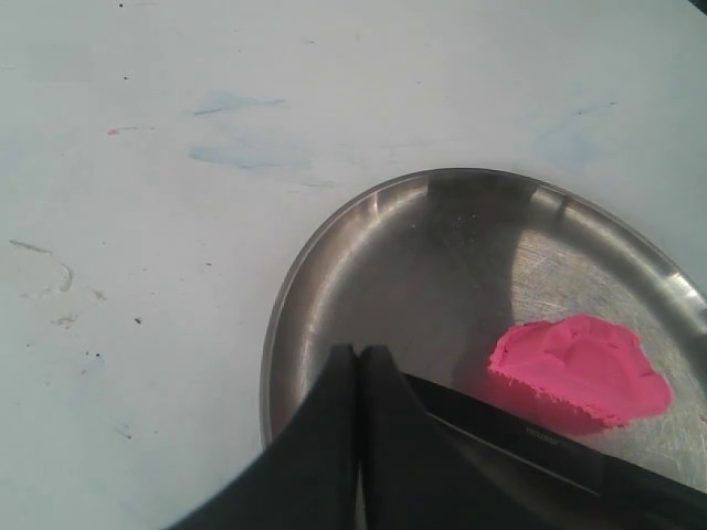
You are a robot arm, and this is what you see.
The range from the camera to the spot at [254, 233] is 274 mm.
The range from the camera to the spot at [55, 466] is 196 mm.
The range from the camera to the spot at [675, 370] is 287 mm.
The range from the camera to the spot at [130, 388] is 218 mm.
The range from the camera to the spot at [689, 118] is 444 mm.
The range from the camera to the spot at [282, 499] is 64 mm.
